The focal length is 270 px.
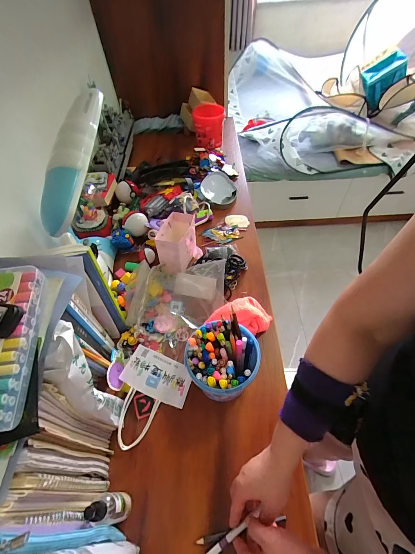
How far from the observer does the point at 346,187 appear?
1608 millimetres

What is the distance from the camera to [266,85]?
195.3 cm

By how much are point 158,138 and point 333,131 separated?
0.966 meters

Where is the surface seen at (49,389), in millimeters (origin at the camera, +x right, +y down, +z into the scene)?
(-197, 140, 335)

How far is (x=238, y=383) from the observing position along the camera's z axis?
445 millimetres

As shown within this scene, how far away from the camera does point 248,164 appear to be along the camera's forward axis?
153.3 centimetres

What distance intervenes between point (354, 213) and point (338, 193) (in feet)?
0.801

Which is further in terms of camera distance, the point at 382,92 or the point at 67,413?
the point at 382,92

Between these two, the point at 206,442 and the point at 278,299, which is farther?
the point at 278,299

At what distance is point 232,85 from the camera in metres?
2.197

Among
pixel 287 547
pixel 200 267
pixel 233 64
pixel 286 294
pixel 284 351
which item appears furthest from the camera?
pixel 233 64

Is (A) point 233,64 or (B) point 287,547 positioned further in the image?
(A) point 233,64

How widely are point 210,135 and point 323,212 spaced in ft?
3.361

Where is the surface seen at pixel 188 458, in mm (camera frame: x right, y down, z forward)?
(-35, 341, 504)

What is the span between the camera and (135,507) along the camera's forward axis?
460 mm

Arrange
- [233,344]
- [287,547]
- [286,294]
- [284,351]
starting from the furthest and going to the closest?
[286,294] > [284,351] > [233,344] > [287,547]

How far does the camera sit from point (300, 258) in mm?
1948

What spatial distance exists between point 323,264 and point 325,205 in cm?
45.1

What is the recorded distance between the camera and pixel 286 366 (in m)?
1.422

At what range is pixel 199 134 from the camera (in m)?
1.147

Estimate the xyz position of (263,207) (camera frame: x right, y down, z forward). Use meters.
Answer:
(0.367, -0.460, 1.766)

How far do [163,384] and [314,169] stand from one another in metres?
1.492

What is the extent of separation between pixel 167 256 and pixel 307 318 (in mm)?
1154
